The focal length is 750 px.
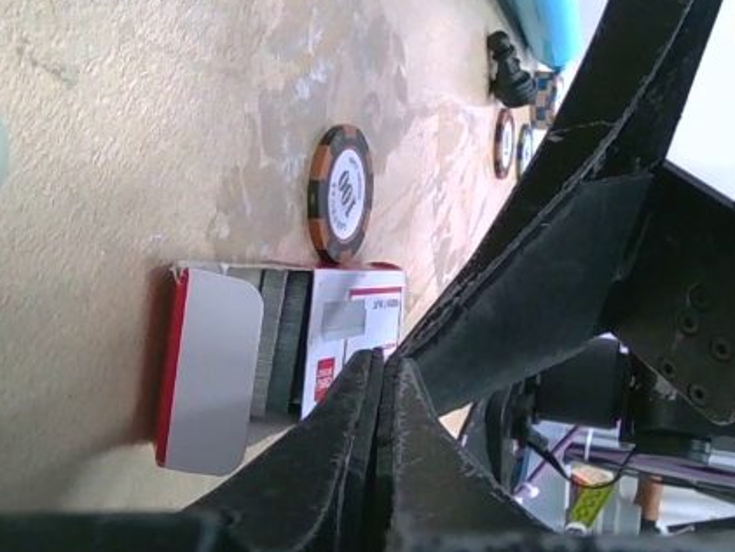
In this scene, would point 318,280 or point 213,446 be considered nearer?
point 213,446

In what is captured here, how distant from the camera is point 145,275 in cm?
14.2

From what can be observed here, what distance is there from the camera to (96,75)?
0.407ft

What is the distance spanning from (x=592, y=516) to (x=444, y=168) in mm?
841

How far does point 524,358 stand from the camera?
6.97 inches

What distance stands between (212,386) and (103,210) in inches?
1.49

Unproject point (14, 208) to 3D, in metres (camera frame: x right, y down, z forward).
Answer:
(-0.051, -0.010, 0.112)

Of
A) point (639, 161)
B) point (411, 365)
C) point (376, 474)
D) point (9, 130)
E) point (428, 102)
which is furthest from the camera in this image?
point (428, 102)

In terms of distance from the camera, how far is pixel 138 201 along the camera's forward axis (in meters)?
0.14

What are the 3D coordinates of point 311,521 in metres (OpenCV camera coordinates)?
(-0.005, 0.023, 0.073)

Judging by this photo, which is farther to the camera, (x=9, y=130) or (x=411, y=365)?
(x=411, y=365)

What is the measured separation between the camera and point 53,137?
0.385 feet

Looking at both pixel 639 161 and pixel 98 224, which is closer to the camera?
pixel 98 224

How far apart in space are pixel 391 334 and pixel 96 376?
4.34 inches

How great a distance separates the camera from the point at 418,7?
0.26 metres

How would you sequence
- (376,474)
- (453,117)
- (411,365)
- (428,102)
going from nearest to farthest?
(376,474)
(411,365)
(428,102)
(453,117)

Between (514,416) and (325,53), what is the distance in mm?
323

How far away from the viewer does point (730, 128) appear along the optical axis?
688 millimetres

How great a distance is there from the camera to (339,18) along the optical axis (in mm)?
205

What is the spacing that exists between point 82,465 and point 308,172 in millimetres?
95

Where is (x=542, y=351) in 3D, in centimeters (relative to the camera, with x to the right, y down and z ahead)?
(4.3, 1.8, 18.0)

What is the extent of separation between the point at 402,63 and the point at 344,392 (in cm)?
16.6

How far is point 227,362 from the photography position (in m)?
0.15
